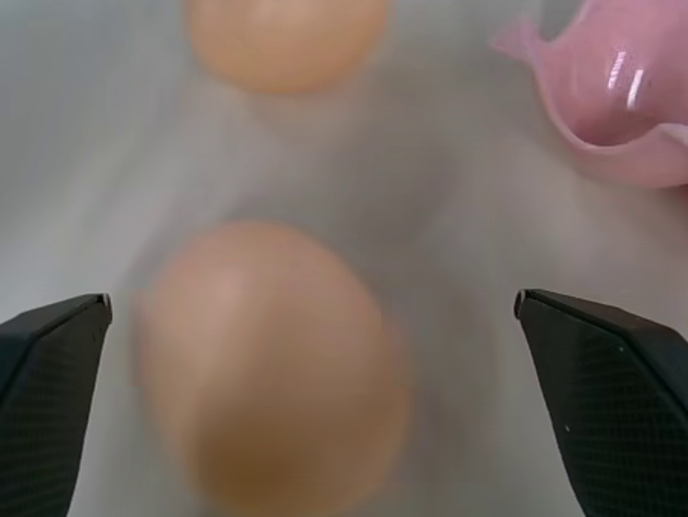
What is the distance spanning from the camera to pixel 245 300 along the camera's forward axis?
0.094m

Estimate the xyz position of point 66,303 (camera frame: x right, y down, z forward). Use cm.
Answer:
(-4.4, 0.7, 9.1)

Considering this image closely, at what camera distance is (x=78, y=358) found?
0.084 metres

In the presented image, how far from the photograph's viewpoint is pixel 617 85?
5.44 inches

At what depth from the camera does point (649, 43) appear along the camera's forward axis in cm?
13.7

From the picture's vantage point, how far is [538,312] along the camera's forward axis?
3.97 inches

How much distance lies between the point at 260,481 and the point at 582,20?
118 millimetres

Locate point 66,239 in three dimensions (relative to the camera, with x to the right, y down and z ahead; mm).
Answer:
(-60, -4, 124)

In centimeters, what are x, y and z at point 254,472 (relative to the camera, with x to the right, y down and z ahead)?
(-1.3, 3.1, 8.6)

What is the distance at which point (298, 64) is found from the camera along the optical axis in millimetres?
125

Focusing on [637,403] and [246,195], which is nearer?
[637,403]

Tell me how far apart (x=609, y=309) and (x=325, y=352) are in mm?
42

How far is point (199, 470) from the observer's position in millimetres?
87

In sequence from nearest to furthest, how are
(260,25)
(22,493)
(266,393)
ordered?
1. (22,493)
2. (266,393)
3. (260,25)

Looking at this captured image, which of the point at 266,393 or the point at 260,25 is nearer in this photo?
the point at 266,393

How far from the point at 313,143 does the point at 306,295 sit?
2.19 inches

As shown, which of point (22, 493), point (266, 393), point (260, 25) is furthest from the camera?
point (260, 25)

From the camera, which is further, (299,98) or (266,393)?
(299,98)

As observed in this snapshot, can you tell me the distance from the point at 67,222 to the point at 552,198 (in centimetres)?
10.7

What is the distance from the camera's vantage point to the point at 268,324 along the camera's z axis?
0.301ft

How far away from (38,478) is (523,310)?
78 mm

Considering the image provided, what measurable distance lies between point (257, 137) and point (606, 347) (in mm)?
92

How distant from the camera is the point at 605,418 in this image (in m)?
0.079
